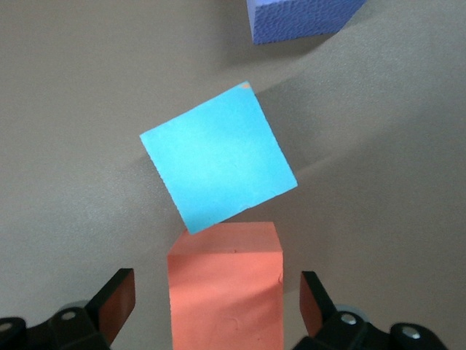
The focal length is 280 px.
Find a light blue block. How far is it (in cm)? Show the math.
Pixel: (217, 157)
Edge pixels: (166, 186), (272, 133)
Size in the image = √((272 − 166)² + (186 − 133)²) = 119 px
Physical size ≈ 5.9 cm
Distance = focal length × physical size ÷ size in the image = 280 × 5.9 ÷ 119 = 13.9 cm
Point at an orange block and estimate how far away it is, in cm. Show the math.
Pixel: (226, 269)
Edge pixels: (169, 286), (282, 286)
Size in the image = 282 − 169 = 113 px
Physical size ≈ 5.7 cm
Distance = focal length × physical size ÷ size in the image = 280 × 5.7 ÷ 113 = 14.1 cm
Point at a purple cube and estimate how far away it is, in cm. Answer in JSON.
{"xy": [275, 20], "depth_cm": 15.4}
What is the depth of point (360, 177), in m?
0.199
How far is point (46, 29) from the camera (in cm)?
19.5
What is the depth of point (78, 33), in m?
0.195
